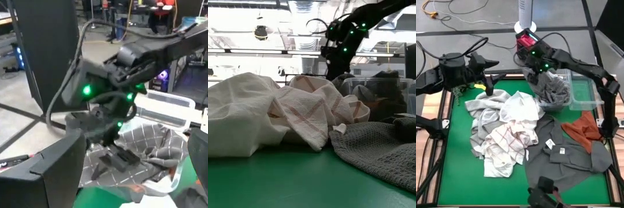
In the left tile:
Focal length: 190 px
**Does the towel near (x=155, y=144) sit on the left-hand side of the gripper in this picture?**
No.

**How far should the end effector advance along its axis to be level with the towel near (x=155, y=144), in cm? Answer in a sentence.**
Ignoring sideways offset, the towel near (x=155, y=144) is ahead of the fingertips along the gripper's axis by 37 centimetres.

